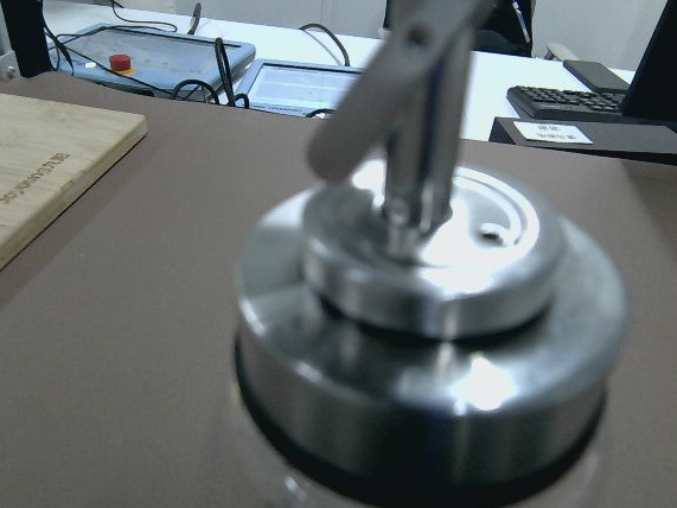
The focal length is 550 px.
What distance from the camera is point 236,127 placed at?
0.493 m

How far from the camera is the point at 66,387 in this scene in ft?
0.828

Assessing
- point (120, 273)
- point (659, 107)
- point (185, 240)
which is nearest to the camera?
point (120, 273)

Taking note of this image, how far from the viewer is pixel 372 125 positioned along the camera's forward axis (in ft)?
0.487

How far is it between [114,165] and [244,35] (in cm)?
74.6

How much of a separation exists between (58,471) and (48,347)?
0.073m

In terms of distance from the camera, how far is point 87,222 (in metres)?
0.356

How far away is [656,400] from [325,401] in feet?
0.692

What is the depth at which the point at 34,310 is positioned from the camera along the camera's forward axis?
289mm

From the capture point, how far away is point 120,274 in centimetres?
31.9

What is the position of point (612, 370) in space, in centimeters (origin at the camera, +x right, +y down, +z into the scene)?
(14.5, 6.2, 29.3)

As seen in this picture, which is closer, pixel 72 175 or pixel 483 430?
pixel 483 430

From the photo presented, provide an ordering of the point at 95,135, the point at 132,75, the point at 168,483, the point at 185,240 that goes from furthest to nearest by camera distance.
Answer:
the point at 132,75 → the point at 95,135 → the point at 185,240 → the point at 168,483

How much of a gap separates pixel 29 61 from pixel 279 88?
322 millimetres

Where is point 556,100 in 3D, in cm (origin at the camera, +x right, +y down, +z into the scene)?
(34.0, -24.0, 85.9)

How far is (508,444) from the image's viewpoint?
0.531 ft

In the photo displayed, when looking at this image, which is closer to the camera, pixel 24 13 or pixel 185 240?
pixel 185 240

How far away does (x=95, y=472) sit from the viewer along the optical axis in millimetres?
221

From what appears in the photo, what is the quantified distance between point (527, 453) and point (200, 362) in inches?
6.45

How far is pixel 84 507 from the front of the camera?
0.687 ft

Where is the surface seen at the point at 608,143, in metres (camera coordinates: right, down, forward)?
(0.314, -0.129, 0.641)

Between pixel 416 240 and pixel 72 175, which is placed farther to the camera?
pixel 72 175

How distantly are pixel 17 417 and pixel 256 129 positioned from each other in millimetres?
321
